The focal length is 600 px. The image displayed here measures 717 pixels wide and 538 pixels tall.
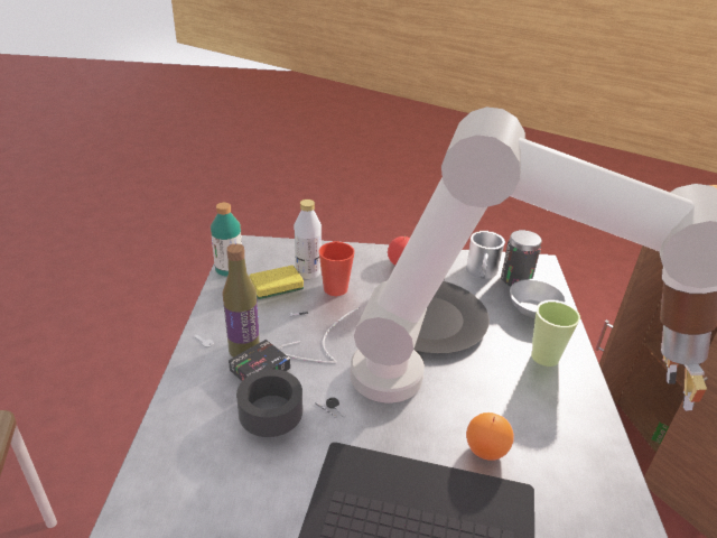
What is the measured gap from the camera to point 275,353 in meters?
1.11

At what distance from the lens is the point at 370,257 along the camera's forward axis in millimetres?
1437

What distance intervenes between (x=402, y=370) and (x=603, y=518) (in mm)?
383

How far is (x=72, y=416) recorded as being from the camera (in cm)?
208.0

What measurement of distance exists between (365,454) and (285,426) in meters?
0.14

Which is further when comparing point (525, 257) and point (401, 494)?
point (525, 257)

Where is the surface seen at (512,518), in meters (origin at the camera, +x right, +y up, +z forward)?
(0.223, -0.361, 0.864)

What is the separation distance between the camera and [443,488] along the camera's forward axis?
90.1cm

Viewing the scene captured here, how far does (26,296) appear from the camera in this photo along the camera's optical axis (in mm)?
2617

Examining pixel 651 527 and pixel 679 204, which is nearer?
pixel 679 204

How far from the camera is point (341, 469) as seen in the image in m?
0.92

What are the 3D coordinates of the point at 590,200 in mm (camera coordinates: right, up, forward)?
(307, 91, 787)

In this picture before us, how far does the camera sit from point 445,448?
0.98 metres

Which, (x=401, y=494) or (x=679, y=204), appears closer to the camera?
(x=679, y=204)

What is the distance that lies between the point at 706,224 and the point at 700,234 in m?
0.01

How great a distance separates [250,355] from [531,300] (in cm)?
62.5

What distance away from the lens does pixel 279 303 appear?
50.20 inches
